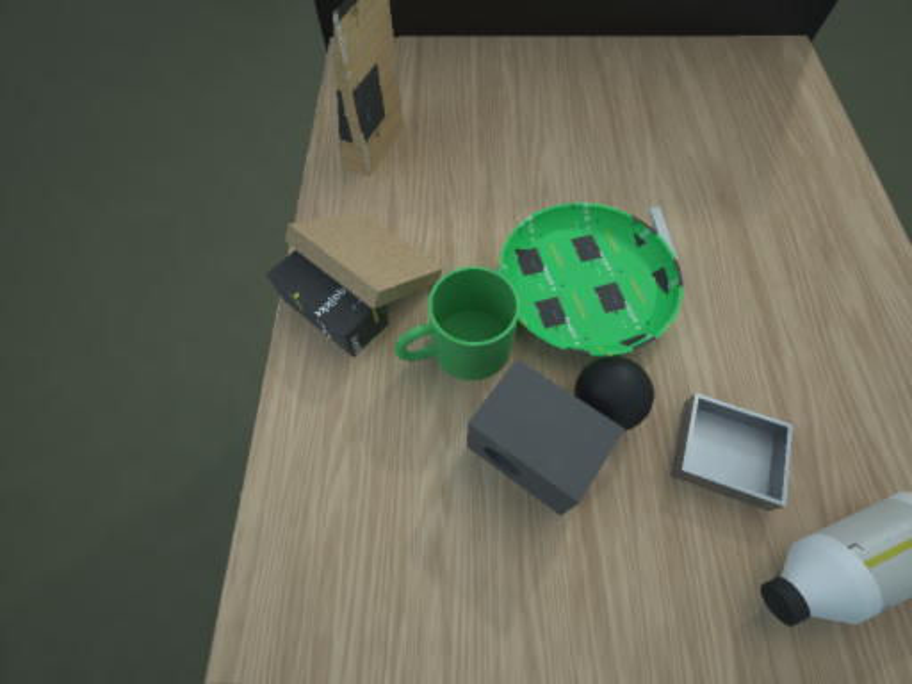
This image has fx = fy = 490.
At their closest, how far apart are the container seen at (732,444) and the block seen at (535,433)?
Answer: 62 millimeters.
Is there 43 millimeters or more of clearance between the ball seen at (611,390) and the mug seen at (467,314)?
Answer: Yes.
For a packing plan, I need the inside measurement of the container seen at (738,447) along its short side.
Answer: 66 millimeters.
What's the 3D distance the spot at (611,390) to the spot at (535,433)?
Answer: 77 millimeters.
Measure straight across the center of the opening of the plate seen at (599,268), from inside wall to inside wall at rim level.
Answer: 177 millimeters.
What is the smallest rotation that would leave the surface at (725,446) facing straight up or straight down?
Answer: 0°.
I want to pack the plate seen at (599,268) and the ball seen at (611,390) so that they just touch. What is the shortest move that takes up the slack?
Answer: 8 millimeters.
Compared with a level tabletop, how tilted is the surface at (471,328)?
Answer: 0°.
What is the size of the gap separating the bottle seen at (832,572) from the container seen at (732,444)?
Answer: 24 millimeters.
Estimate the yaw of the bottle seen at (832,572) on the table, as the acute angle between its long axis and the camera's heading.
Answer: 70°.
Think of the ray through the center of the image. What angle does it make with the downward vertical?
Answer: 26°.
